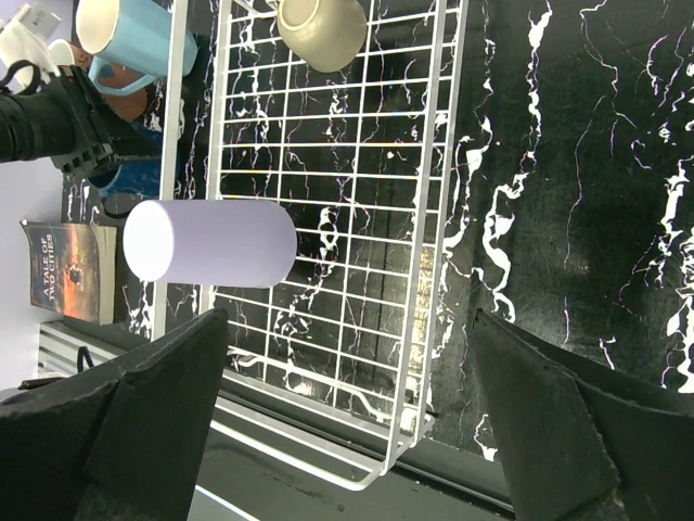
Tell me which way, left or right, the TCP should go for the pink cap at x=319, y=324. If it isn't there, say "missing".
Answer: missing
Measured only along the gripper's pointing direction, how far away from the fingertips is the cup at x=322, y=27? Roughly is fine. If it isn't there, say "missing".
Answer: approx. 276mm
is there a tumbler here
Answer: yes
